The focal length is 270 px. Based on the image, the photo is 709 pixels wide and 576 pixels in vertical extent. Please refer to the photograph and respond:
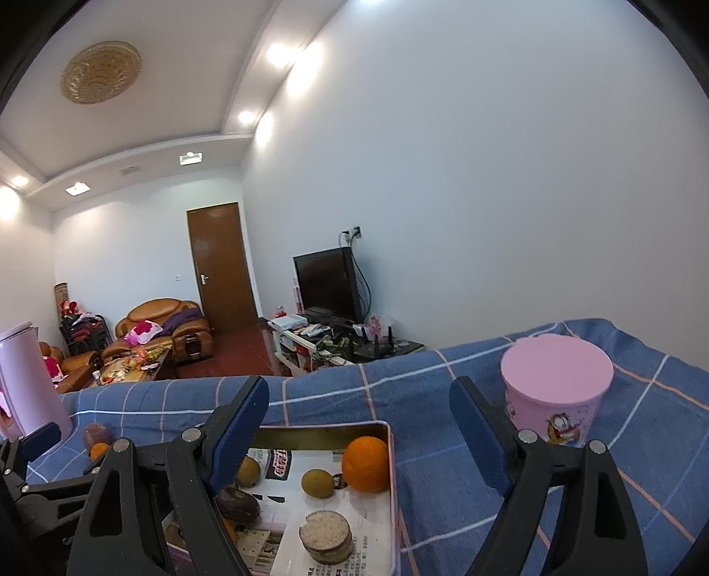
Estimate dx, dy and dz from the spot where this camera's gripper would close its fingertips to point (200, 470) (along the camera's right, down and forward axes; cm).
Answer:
(-4.5, 1.0, -7.2)

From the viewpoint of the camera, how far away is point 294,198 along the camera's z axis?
2302mm

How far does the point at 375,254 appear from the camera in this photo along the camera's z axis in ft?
5.037

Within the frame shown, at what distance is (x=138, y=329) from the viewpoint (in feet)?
8.716

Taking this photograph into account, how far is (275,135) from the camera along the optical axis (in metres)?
2.440

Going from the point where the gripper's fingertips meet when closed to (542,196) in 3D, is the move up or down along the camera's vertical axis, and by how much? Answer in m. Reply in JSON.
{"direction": "up", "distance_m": 0.396}

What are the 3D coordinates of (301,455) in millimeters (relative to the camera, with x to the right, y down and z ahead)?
(-54, 147, 234)

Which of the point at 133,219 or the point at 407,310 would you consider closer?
the point at 407,310

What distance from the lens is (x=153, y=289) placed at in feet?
10.911

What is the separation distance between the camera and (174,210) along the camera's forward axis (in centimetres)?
345.9

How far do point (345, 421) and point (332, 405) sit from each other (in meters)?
0.023

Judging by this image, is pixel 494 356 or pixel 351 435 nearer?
pixel 351 435

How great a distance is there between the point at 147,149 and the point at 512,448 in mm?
4109

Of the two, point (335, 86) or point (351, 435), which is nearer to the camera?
point (351, 435)

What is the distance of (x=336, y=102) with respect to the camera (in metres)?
1.471

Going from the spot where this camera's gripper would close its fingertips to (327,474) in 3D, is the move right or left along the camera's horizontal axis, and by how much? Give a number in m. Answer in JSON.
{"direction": "left", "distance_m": 0.026}

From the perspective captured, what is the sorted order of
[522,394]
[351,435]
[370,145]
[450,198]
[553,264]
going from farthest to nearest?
[370,145] → [450,198] → [553,264] → [351,435] → [522,394]

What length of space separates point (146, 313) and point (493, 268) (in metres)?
4.067

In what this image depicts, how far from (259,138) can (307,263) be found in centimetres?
228.4

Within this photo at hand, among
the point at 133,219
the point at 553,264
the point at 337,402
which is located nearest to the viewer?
the point at 337,402

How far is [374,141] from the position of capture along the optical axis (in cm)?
131.0

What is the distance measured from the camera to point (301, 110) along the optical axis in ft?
6.173

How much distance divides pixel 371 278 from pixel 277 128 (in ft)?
6.859

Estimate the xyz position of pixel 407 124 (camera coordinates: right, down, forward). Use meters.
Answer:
(0.244, -0.870, 1.085)

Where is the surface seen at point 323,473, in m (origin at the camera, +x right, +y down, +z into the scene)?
(-0.027, 0.138, 0.193)

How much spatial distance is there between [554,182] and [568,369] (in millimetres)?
810

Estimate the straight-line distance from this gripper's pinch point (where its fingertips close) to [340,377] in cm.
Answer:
17.0
